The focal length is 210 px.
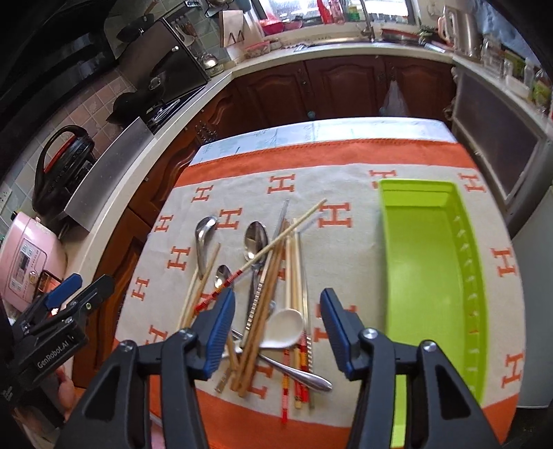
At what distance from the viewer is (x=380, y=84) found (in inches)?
27.28

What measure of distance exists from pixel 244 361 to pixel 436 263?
25.7 cm

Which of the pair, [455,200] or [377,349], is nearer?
[377,349]

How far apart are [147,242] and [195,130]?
456 mm

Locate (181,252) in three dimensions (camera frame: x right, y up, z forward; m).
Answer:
(-0.171, -0.025, 0.351)

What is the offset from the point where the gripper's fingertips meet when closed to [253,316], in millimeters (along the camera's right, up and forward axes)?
(-29, -55, 105)

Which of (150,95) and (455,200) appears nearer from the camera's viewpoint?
(455,200)

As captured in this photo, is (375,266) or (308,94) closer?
(375,266)

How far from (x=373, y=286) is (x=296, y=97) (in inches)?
38.66

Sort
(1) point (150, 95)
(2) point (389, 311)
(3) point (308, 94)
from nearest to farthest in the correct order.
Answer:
(2) point (389, 311) → (1) point (150, 95) → (3) point (308, 94)

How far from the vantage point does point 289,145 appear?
0.416m

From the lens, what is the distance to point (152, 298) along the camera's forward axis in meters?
0.317

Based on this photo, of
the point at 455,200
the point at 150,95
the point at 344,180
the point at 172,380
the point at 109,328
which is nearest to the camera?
the point at 172,380

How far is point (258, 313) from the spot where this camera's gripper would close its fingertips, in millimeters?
120

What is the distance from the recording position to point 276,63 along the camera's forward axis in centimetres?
71.9

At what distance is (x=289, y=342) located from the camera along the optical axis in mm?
205

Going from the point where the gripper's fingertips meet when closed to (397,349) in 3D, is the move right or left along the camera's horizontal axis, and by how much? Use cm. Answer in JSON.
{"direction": "right", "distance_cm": 4.9}

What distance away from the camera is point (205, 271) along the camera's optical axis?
12.12 inches

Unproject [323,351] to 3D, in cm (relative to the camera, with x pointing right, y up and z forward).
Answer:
(5.1, -12.4, 20.5)

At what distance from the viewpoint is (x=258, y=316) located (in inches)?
9.17

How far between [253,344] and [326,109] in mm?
1049

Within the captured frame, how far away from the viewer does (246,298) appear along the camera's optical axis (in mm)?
268

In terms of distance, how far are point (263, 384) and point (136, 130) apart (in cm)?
66.7

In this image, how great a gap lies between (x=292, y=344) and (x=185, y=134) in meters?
0.679

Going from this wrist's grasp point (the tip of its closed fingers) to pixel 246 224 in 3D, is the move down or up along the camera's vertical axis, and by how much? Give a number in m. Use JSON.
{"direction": "up", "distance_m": 0.058}

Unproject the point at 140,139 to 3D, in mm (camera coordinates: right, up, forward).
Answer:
(-398, 290, 474)

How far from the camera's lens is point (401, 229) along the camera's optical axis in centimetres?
24.7
